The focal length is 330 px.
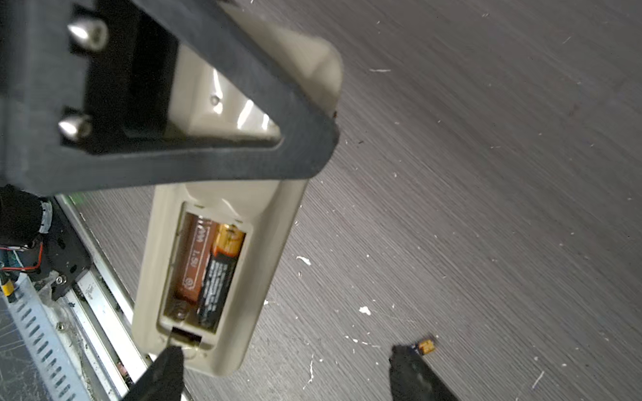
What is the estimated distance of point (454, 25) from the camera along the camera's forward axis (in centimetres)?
36.5

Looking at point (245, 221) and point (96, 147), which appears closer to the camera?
point (96, 147)

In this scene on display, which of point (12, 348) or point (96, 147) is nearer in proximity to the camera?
point (96, 147)

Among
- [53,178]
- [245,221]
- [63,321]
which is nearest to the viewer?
[53,178]

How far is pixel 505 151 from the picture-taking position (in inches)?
13.50

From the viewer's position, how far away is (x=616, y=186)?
0.330m

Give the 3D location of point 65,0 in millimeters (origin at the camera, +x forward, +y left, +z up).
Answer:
(59, 52, 38)

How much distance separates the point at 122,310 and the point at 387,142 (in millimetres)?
346

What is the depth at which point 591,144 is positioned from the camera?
336 millimetres

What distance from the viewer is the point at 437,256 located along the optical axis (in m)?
0.337

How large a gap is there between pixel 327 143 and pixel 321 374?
0.301 meters

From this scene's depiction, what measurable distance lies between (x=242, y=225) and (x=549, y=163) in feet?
1.114

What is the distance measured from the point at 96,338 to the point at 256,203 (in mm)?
377

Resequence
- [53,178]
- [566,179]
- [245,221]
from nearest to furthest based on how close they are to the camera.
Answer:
1. [53,178]
2. [245,221]
3. [566,179]

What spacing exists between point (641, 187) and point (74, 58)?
433mm

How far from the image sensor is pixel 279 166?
0.089 m

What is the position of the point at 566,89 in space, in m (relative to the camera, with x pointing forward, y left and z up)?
(0.345, -0.242, 0.105)

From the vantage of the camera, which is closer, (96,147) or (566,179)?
(96,147)

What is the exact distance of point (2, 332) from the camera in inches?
14.51

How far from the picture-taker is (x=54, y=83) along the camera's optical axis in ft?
0.214

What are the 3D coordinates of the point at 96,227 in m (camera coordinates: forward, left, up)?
(0.380, 0.277, -0.030)

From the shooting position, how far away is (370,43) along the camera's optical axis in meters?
0.373

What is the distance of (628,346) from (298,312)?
28.5 cm
